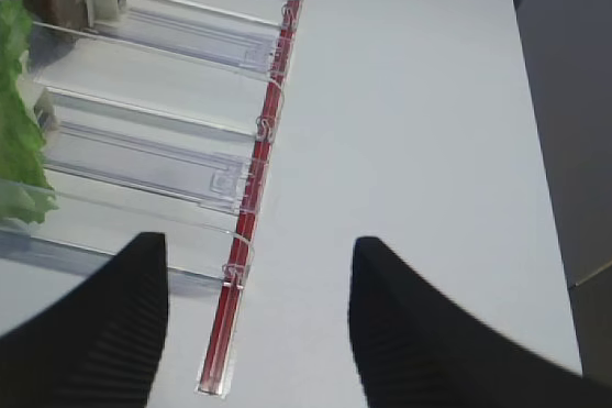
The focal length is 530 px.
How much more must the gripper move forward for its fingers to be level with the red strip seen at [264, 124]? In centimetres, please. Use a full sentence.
Measured along the approach axis, the fingertips are short of the red strip seen at [264, 124] by 24.6 centimetres.
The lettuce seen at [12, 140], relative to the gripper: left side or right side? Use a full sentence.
Measured against the claw, the lettuce seen at [12, 140] lies left.
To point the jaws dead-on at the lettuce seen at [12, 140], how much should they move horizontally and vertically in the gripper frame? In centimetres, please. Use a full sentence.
The sideways and vertical offset from the gripper's axis to the lettuce seen at [12, 140] is 11.9 centimetres left and 2.1 centimetres down.
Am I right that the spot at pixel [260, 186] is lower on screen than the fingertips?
No.
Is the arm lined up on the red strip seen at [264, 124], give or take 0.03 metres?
No
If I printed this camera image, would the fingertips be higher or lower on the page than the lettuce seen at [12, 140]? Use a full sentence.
The fingertips are lower in the camera image.
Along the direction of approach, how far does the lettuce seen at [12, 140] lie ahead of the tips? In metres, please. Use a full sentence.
The gripper's remaining advance to be level with the lettuce seen at [12, 140] is 0.135 metres.
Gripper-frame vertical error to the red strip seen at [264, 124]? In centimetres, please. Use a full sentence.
The up/down offset of the red strip seen at [264, 124] from the tool axis, in the gripper's own frame, is 5.1 centimetres down.
